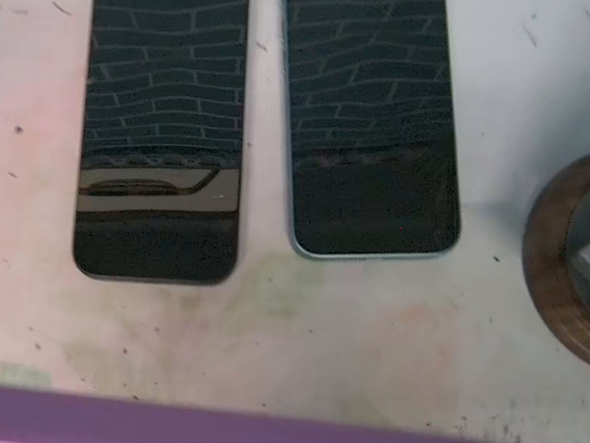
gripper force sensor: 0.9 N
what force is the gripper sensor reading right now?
0.9 N
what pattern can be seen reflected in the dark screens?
a brick-like pattern of pale lines shows in the screens.
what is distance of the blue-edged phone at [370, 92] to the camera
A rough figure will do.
approximately 25 cm
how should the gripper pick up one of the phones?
hold it gently by its side edges and avoid pressing hard on the glass.
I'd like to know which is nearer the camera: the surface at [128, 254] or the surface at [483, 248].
the surface at [128, 254]
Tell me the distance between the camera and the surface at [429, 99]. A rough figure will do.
approximately 25 cm
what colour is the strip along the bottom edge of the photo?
purple
